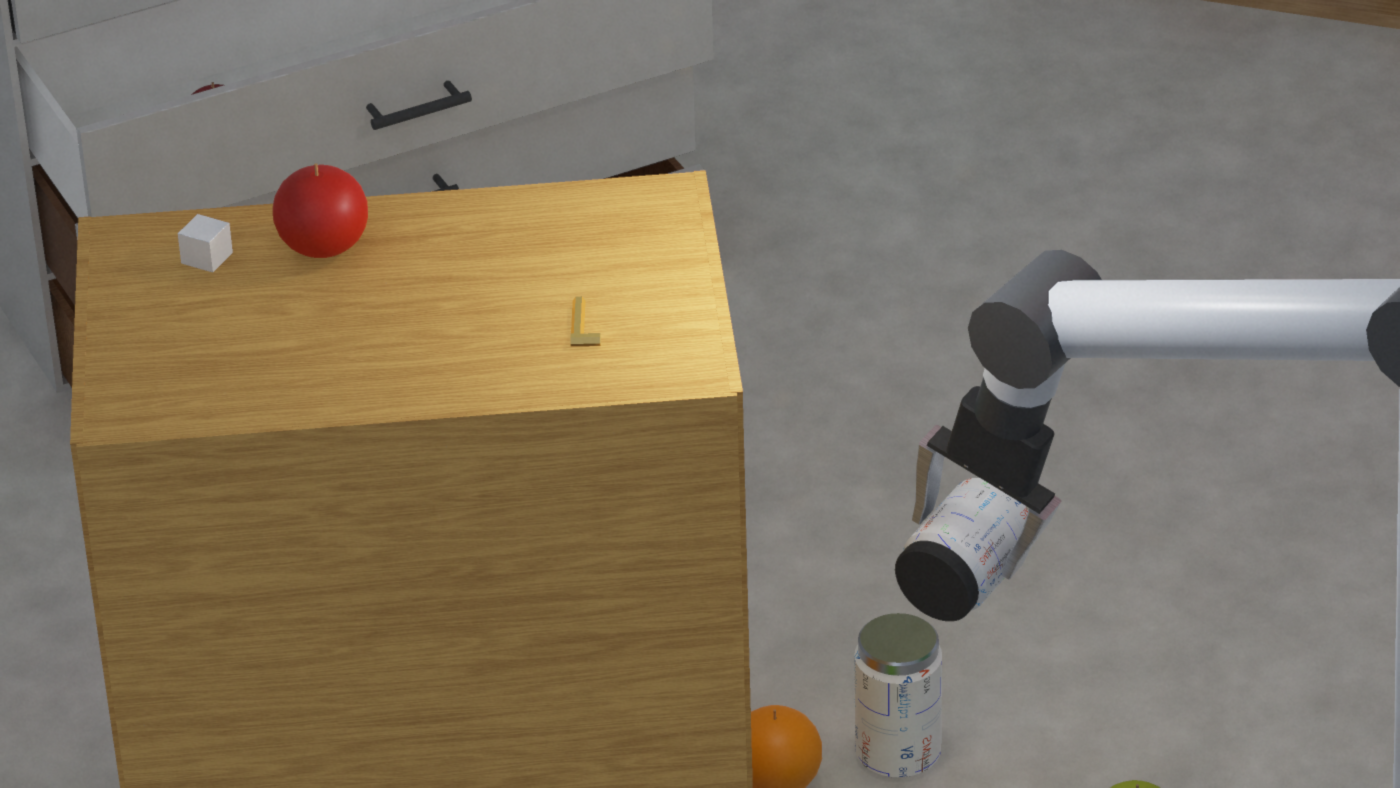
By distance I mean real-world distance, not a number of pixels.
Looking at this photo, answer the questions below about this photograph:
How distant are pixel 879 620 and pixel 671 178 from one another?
0.560 meters

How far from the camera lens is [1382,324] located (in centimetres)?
308.3

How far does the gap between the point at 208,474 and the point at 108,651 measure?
18.9cm

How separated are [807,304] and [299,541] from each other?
1.263 meters

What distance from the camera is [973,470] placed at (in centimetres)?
347.4

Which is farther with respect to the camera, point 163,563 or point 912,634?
point 912,634

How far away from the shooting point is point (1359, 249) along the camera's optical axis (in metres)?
4.496

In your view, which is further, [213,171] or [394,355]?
[213,171]

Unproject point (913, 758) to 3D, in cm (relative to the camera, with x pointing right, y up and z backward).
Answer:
(19.1, -32.6, -384.7)

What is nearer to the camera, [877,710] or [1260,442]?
[877,710]

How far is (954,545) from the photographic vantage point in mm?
3503

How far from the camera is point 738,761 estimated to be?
3446mm

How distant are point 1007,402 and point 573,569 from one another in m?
0.369

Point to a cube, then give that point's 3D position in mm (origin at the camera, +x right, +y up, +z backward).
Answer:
[205,243], at (-385, 117, -3352)

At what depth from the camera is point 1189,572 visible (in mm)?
4084

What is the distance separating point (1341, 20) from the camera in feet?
15.905

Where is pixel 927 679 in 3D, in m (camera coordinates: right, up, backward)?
(0.201, -0.252, -3.800)

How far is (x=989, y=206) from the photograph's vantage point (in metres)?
4.575
